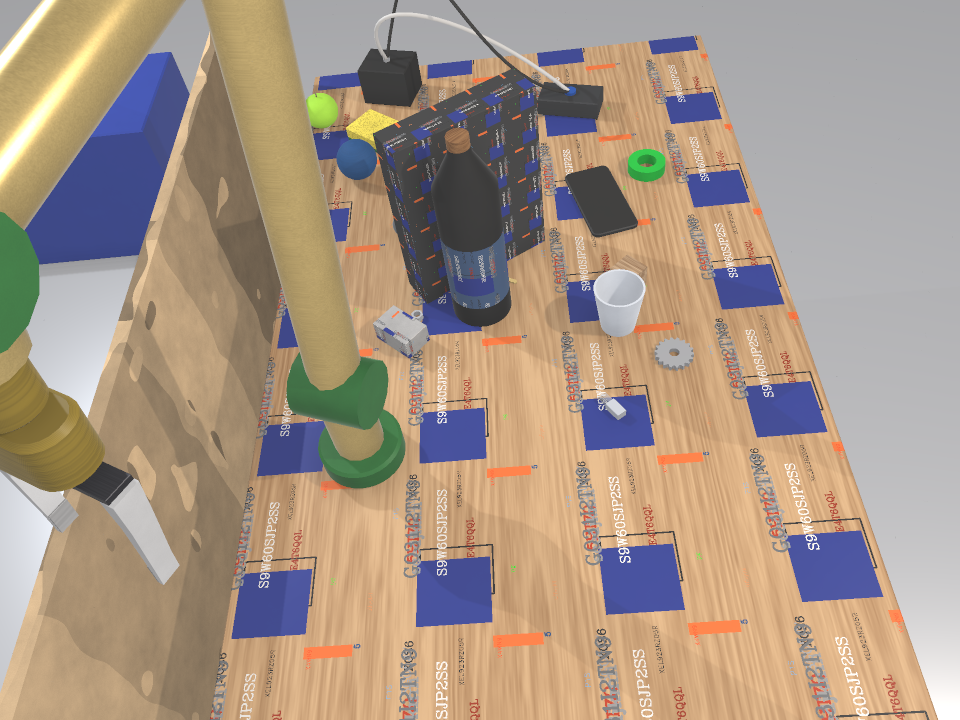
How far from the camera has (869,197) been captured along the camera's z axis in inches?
86.64

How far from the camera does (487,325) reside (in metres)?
1.24

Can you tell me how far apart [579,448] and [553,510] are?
3.78 inches

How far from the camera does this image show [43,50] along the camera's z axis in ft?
1.62

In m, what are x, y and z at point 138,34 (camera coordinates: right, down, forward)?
(-0.220, -0.210, 0.540)

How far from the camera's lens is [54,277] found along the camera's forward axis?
2339mm

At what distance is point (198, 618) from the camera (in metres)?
1.17

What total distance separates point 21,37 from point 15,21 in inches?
132.78

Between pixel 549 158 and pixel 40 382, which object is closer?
pixel 40 382

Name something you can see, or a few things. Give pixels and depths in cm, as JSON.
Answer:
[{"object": "cup", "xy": [618, 293], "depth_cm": 120.4}, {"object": "ball", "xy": [356, 159], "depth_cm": 142.4}]

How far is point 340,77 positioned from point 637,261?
800mm

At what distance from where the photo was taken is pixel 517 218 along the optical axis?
1264mm

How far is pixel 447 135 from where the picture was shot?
40.32 inches

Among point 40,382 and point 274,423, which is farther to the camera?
point 274,423

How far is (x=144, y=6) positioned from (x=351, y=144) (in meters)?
0.90

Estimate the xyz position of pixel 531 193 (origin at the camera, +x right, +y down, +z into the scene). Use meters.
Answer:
(0.077, -0.247, 1.244)

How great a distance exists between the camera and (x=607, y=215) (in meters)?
1.34

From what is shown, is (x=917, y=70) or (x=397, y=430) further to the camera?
(x=917, y=70)
